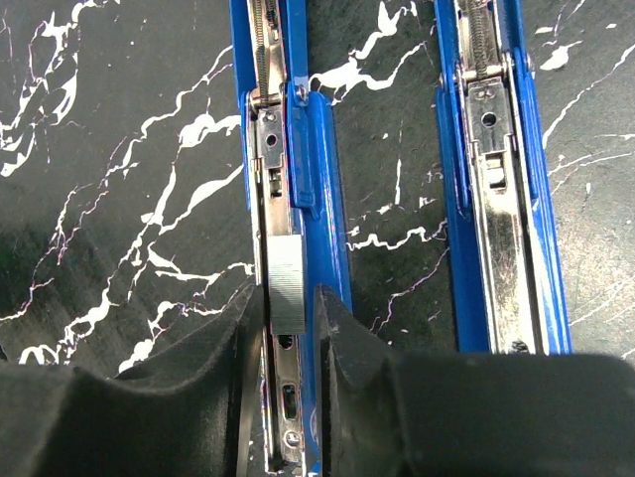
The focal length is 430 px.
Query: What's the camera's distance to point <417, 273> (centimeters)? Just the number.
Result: 16.5
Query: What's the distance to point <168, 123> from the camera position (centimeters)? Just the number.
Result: 20.5
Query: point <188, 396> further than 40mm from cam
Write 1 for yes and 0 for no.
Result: 1
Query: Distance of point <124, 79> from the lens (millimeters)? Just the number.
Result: 214
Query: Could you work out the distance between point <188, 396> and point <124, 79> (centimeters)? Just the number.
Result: 20.4
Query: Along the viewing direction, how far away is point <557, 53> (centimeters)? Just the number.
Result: 14.7
